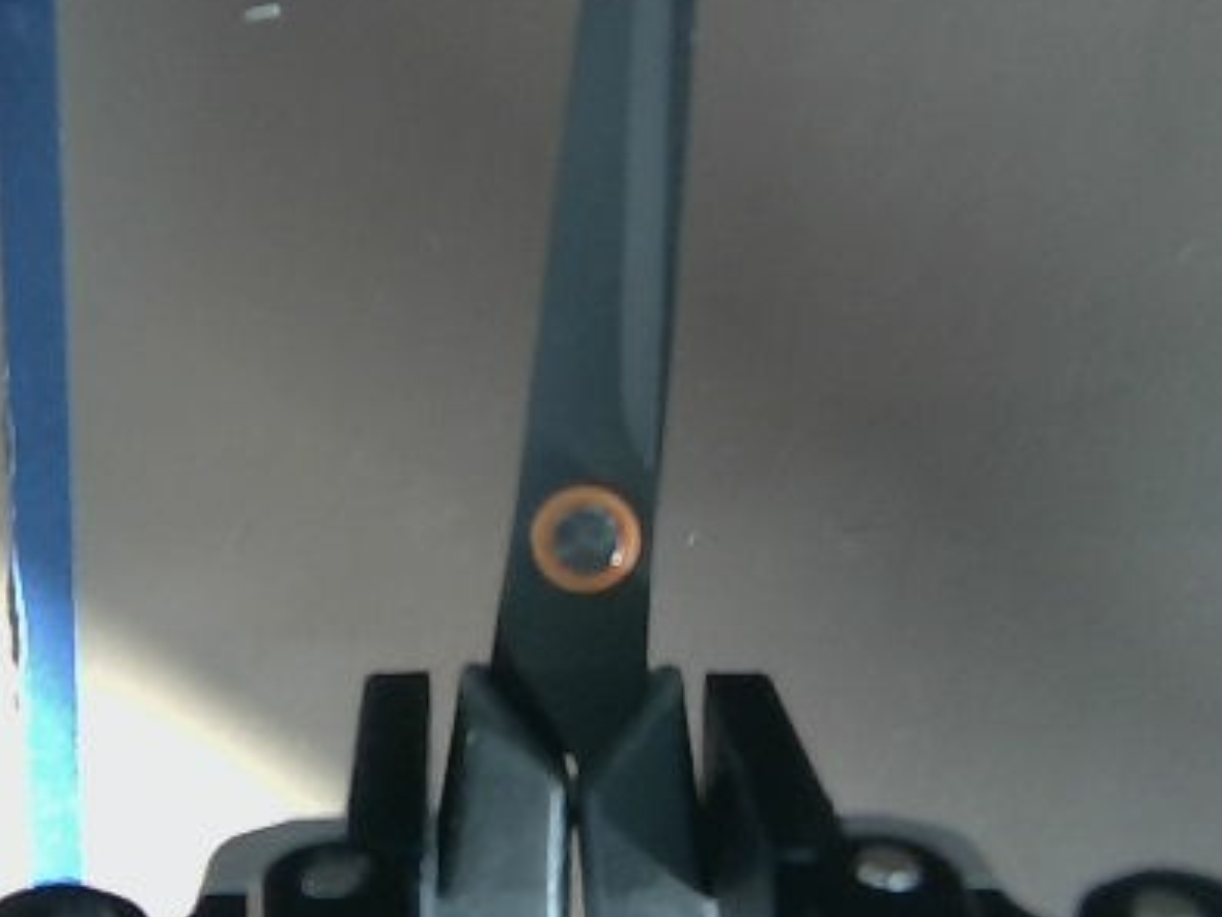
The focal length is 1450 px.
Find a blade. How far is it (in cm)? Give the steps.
Location: (573, 601)
Edges: (556, 204), (677, 213)
Apparent size = sqrt((677 - 556)**2 + (213 - 204)**2) = 121 px
Real size ~ 1.1 cm
Depth = focal length * real size / apparent size = 1450 * 1.1 / 121 = 13.2 cm
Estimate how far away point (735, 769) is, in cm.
13.5
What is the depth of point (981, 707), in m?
0.233
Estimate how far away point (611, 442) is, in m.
0.136
